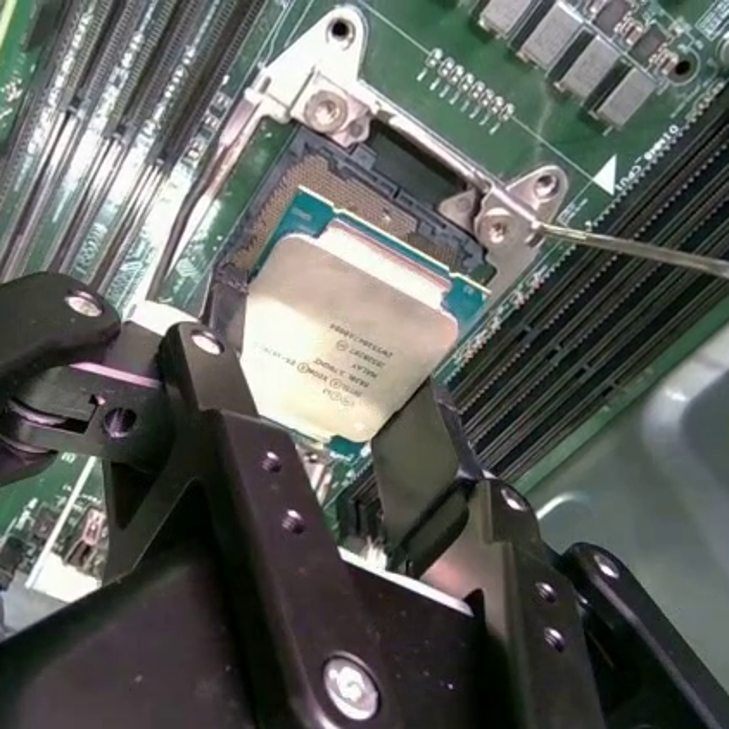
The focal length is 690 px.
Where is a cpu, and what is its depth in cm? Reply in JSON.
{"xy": [344, 346], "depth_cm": 14.7}
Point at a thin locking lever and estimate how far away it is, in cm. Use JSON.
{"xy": [681, 261], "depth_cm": 11.5}
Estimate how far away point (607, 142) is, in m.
0.145
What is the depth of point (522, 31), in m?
0.128
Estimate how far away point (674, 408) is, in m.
0.178
